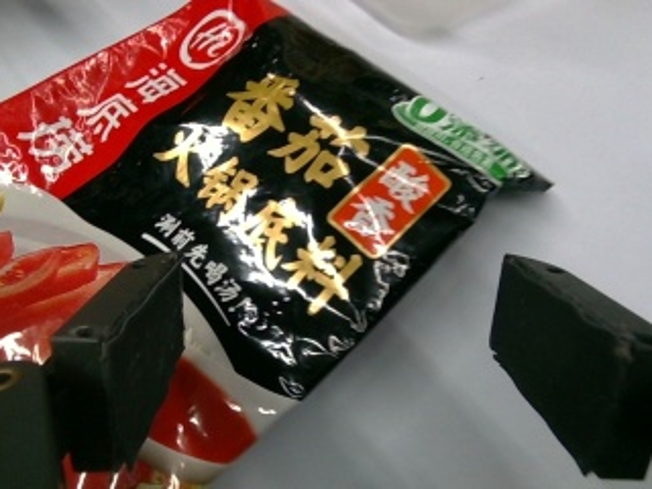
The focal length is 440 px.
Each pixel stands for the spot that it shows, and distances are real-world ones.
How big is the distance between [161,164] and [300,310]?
6.5 cm

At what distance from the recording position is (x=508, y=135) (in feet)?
0.56

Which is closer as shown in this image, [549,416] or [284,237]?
[549,416]

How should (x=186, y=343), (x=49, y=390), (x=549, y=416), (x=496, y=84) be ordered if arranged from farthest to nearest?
1. (x=496, y=84)
2. (x=186, y=343)
3. (x=549, y=416)
4. (x=49, y=390)

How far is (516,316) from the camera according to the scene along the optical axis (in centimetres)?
8.9

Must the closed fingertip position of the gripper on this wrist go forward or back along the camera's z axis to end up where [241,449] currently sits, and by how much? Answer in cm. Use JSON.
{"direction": "back", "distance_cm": 2.0}

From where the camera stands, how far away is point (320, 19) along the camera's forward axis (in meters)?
0.21

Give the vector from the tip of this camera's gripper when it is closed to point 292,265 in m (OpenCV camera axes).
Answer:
(-0.009, -0.003, 0.001)

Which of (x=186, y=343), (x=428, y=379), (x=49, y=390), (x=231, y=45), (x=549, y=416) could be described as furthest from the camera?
(x=231, y=45)

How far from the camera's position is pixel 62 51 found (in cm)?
20.3

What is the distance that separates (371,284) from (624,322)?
0.05 m

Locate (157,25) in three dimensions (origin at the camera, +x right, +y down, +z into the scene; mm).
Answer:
(-64, -84, 164)

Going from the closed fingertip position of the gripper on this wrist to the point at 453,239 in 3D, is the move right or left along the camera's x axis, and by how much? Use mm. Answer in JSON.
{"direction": "right", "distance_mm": 33}

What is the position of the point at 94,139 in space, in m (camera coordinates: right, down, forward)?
(-0.077, -0.035, 0.141)

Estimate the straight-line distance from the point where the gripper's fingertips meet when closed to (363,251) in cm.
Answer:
1.1

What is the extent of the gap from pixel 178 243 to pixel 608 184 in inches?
5.72

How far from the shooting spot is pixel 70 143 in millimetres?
140

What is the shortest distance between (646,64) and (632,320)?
0.17 metres

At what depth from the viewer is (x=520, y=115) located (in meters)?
0.18

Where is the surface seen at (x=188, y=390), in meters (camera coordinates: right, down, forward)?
(-0.031, 0.033, 0.098)

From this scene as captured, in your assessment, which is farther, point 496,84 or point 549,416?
point 496,84

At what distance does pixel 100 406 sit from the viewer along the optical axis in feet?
0.19

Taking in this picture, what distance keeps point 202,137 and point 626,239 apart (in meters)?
0.14

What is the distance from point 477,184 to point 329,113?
0.05 m

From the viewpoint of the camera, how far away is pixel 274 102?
133 mm

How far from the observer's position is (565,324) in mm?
76
